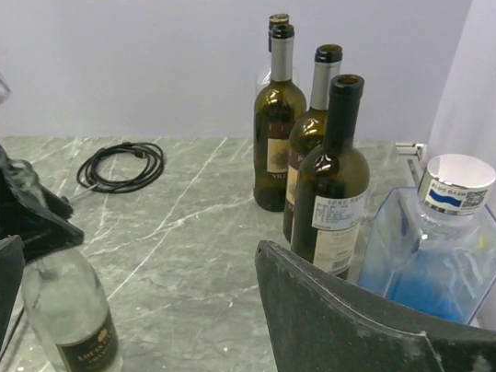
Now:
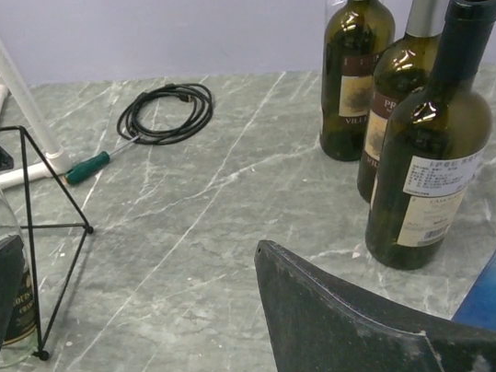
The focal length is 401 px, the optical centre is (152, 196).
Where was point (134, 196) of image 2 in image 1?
[90, 237]
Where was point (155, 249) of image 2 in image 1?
[107, 282]
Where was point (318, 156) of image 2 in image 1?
[252, 206]
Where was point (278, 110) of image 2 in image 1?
[220, 168]
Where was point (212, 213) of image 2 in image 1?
[160, 252]
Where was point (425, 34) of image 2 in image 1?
[323, 107]
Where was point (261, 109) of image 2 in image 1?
[206, 167]
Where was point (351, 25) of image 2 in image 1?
[274, 99]
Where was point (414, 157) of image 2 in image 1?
[317, 197]
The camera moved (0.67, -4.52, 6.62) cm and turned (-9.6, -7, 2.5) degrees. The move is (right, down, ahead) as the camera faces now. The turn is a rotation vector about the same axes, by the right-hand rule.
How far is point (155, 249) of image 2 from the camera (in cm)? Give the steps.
Same point in image 1: (107, 282)
Lens distortion: small
Without the rotation = (107, 282) rotated by (9.6, 7, -2.5) degrees = (159, 214)
Disparity in y = 214 - 249 = -35 px
Pixels from centre = 214 - 196 = 18 px
Depth = (focal length * move down - pixels from centre * move ahead) / disparity = (401 * (-4.52) - 18 * 6.62) / (-35) = (-1812.52 - 119.16) / (-35) = -1931.68 / (-35) = 55.2 cm
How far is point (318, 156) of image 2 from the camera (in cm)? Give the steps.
Same point in image 1: (252, 206)
Lens distortion: small
Without the rotation = (252, 206) rotated by (9.6, 7, -2.5) degrees = (306, 132)
Disparity in y = 132 - 156 = -24 px
Pixels from centre = 132 - 196 = -64 px
Depth = (focal length * move down - pixels from centre * move ahead) / disparity = (401 * (-4.52) - (-64) * 6.62) / (-24) = (-1812.52 - (-423.68)) / (-24) = -1388.84 / (-24) = 57.9 cm
